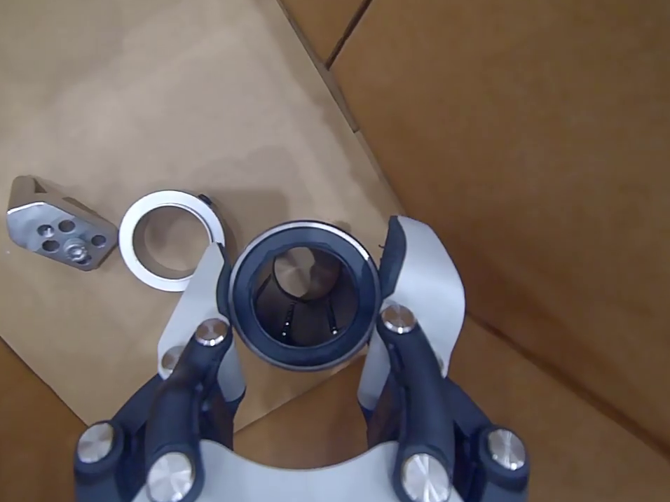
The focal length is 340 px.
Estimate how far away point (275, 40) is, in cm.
15.5
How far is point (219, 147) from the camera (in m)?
0.163
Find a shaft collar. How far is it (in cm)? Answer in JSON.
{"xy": [132, 243], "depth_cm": 15.9}
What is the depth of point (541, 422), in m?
0.123
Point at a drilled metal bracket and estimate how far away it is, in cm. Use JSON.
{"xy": [54, 223], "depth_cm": 14.2}
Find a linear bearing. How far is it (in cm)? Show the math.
Location: (304, 313)
Edges: (281, 367), (326, 223)
Apparent span = √((326 - 281)² + (367 - 223)²) = 151 px
Physical span ≈ 4.9 cm
Depth = focal length · physical span / apparent span = 340 · 4.9 / 151 = 11.0 cm
